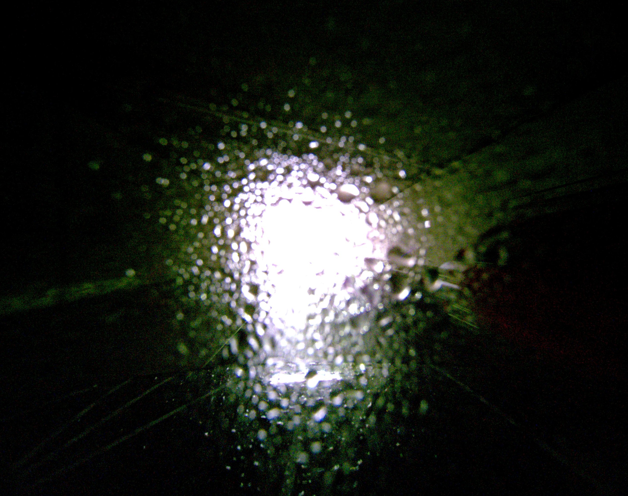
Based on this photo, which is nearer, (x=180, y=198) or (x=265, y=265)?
(x=180, y=198)

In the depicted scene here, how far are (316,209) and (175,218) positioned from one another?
19.7 meters

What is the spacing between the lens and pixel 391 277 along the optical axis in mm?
11680

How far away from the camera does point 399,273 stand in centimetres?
1318

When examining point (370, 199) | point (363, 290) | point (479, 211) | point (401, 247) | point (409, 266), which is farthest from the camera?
point (370, 199)

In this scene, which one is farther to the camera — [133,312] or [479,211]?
[479,211]

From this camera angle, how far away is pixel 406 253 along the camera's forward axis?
1825cm

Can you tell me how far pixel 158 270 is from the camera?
9.12m

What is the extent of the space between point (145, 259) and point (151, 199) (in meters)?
2.37

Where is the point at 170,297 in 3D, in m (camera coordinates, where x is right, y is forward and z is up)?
(-4.66, 7.10, -1.52)

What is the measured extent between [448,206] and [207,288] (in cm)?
1292

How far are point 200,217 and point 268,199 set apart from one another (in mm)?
8594

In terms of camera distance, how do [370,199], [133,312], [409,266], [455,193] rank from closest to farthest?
[133,312], [455,193], [409,266], [370,199]

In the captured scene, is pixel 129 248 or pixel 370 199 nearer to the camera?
pixel 129 248

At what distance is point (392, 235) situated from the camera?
21.6m

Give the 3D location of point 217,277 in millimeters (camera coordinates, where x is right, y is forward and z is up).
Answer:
(-5204, 11796, -1450)

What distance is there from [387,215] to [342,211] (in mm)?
9284

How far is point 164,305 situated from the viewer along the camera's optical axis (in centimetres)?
616

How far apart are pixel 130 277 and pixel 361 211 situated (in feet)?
93.1

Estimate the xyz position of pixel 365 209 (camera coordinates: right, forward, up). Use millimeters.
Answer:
(6933, 30531, 5678)

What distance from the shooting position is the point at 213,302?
6459 mm

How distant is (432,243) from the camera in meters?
14.0

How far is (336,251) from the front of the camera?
6425 cm
